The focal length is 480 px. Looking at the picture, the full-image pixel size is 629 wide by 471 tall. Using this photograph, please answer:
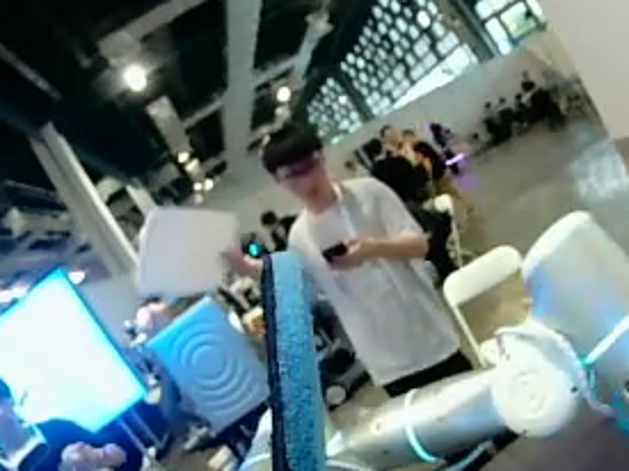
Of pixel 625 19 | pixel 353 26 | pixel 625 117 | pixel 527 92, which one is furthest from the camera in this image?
pixel 353 26

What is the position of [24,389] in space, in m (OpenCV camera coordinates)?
(-1.252, 0.602, 1.712)

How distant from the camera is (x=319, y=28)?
735.8 cm

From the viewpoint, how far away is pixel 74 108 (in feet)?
17.570

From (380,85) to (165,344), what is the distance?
5923 mm

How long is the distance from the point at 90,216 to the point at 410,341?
487.3cm

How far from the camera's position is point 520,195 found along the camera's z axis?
18.023ft

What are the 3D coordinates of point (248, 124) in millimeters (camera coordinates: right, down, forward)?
(-1041, -1791, 7515)

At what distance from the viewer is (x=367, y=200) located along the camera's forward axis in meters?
1.709

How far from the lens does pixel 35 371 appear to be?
5.688 feet

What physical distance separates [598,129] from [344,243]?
6.245 meters

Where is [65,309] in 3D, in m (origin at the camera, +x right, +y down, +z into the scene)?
(-1.034, 0.270, 1.791)

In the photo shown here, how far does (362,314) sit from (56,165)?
5.061 meters

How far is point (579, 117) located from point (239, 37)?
504.2 cm

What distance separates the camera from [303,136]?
5.375ft

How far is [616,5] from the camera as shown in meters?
4.421

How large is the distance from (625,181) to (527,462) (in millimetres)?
4330

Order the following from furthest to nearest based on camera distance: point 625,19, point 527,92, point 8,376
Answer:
point 527,92 → point 625,19 → point 8,376

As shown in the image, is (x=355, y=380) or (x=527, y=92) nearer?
(x=355, y=380)

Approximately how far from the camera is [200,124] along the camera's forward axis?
741.4 centimetres

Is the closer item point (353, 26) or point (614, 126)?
point (614, 126)

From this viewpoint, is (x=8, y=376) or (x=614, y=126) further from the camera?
(x=614, y=126)

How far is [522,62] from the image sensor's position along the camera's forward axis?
22.179 feet
